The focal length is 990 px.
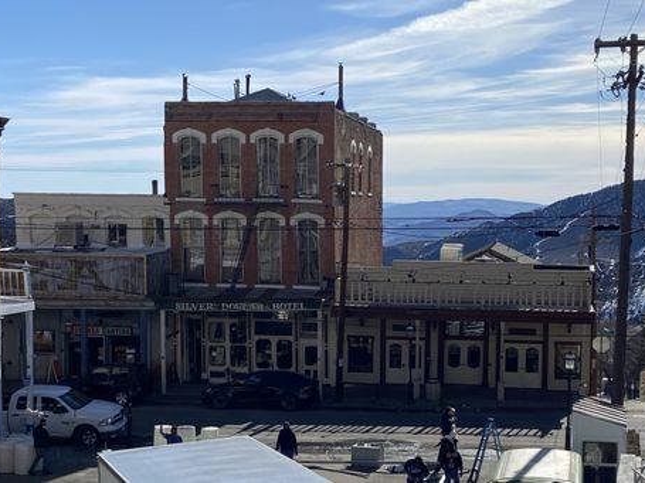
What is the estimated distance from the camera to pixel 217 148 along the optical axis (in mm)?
36676

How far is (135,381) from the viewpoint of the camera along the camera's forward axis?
34.1m

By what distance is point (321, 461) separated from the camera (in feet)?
83.3

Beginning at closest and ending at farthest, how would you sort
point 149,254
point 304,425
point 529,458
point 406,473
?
1. point 529,458
2. point 406,473
3. point 304,425
4. point 149,254

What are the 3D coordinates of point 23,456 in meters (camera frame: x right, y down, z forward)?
(-7.07, 5.09, 23.55)

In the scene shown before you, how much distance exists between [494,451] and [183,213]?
16.1 metres

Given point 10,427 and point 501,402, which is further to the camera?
point 501,402

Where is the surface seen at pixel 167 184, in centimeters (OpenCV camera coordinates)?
(-577, -212, 3709)

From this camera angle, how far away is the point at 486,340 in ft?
117

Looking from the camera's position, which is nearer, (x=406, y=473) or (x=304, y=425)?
(x=406, y=473)

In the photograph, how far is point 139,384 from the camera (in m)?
34.4

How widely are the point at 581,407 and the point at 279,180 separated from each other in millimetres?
17595

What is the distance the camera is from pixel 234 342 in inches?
1468

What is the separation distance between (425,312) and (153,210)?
16.7 metres

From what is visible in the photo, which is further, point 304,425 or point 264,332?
point 264,332

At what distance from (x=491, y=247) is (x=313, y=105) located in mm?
12462

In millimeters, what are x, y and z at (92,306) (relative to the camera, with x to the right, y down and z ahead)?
(-8233, 2338, 35666)

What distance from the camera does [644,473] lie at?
690 inches

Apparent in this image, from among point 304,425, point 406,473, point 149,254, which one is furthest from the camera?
point 149,254

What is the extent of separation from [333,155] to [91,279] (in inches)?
386

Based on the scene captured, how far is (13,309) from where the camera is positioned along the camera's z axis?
87.8ft

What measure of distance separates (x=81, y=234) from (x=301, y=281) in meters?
13.0

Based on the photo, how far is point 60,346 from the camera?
37.8m
